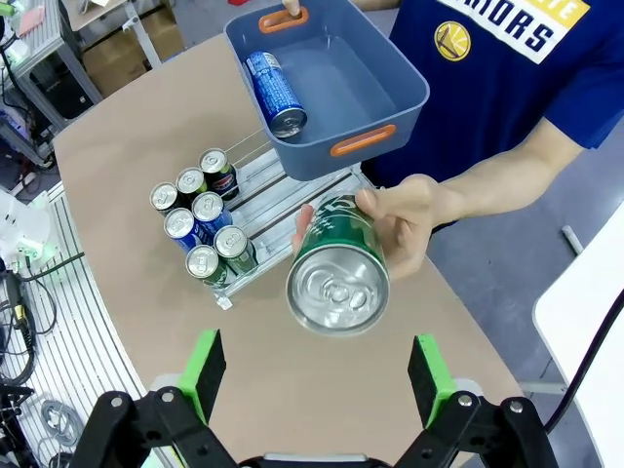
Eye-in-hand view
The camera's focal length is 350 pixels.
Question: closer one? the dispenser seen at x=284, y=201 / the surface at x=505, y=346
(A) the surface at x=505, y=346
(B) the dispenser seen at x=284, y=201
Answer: B

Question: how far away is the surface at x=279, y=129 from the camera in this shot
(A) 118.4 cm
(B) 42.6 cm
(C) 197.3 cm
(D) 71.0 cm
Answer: B

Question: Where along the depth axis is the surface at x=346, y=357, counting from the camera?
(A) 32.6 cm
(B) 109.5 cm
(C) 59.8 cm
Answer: C

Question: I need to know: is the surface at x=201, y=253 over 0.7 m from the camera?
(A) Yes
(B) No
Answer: B

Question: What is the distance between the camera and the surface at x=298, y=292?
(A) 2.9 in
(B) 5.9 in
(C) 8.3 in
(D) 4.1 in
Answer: C

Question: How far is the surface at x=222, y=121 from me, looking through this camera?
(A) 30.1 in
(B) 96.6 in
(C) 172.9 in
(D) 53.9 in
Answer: A

